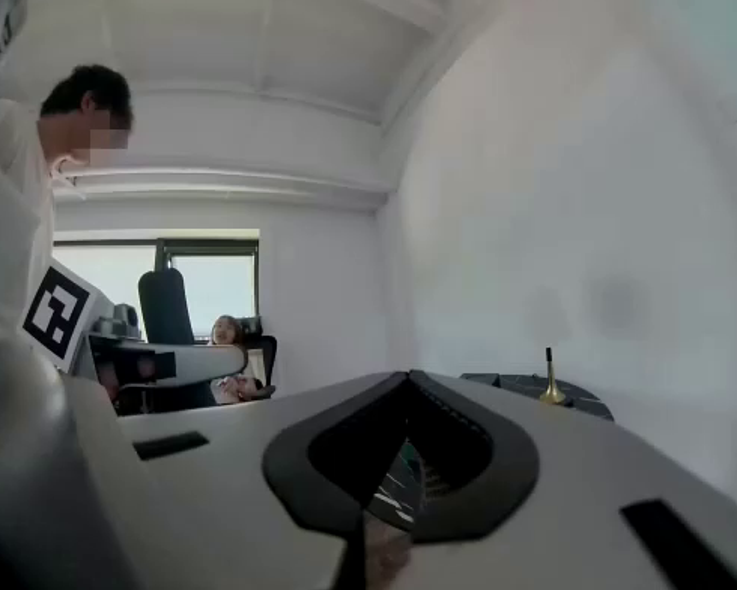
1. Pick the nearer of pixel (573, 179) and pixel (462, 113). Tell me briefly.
Pixel (573, 179) is the nearer one.
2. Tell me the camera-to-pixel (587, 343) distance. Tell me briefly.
The camera is 566 millimetres from pixel (587, 343).
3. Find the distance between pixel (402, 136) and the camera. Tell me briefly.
Its depth is about 1562 millimetres.
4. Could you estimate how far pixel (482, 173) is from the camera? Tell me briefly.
About 911 millimetres.
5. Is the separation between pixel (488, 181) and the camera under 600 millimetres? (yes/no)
no
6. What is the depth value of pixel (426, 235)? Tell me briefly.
Depth: 1388 millimetres.
